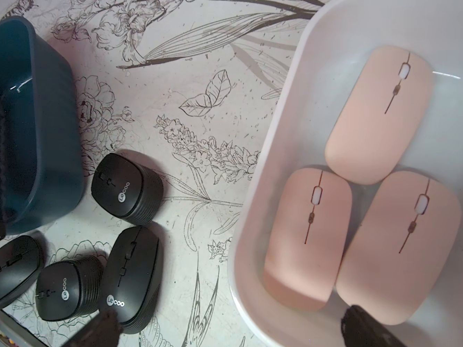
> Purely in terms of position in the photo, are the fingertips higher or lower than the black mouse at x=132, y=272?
lower
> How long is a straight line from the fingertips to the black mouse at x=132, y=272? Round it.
16cm
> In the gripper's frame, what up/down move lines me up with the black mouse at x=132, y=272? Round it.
down: 8cm
